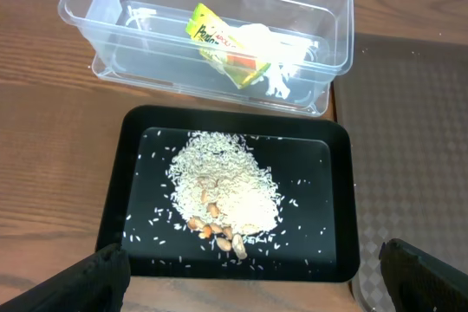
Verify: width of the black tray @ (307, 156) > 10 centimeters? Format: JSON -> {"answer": true}
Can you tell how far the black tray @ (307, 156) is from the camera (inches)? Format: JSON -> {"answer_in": 14.7}
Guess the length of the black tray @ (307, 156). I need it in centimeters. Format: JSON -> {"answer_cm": 27.3}
